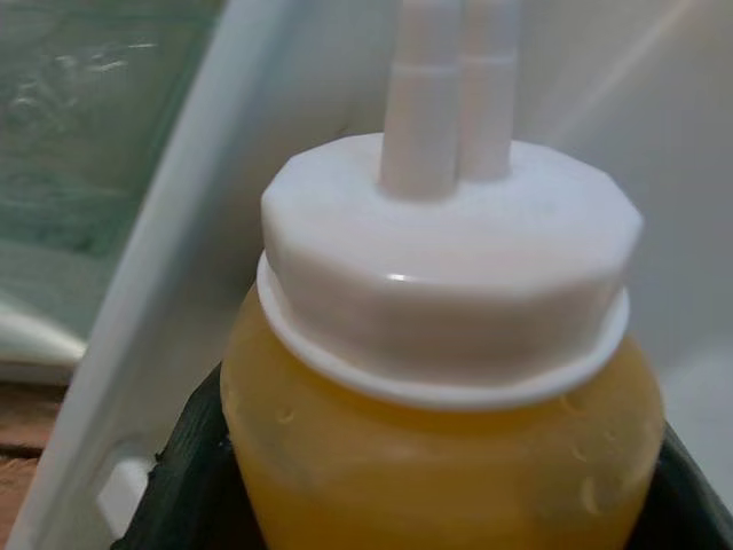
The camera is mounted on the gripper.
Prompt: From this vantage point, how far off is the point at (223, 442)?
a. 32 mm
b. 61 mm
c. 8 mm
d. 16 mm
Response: b. 61 mm

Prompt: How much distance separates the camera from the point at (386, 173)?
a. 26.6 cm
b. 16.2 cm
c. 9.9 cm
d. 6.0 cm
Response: d. 6.0 cm

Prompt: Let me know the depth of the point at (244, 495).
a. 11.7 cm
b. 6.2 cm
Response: b. 6.2 cm

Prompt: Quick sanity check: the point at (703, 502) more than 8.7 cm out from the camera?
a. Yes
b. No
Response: b. No

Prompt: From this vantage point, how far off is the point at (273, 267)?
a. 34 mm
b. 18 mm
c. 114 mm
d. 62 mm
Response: d. 62 mm

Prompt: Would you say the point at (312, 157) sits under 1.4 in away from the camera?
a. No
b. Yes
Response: a. No

